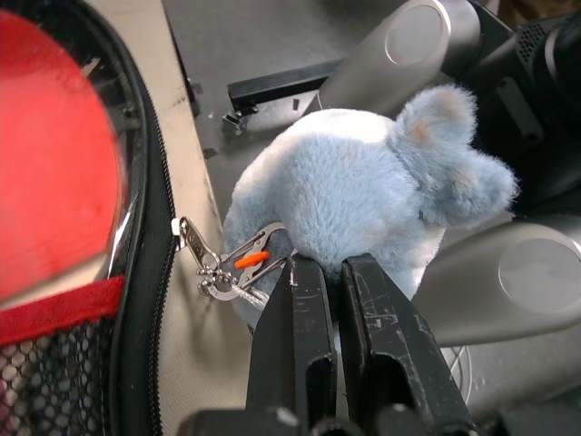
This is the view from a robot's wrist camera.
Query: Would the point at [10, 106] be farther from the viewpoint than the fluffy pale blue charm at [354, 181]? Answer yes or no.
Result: Yes.
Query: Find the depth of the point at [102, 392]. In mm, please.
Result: 110
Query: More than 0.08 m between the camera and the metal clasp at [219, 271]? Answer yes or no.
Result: Yes.
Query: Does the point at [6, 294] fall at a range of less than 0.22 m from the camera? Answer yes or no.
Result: Yes.
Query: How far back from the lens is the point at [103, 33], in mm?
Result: 154
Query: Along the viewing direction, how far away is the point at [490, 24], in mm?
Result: 297
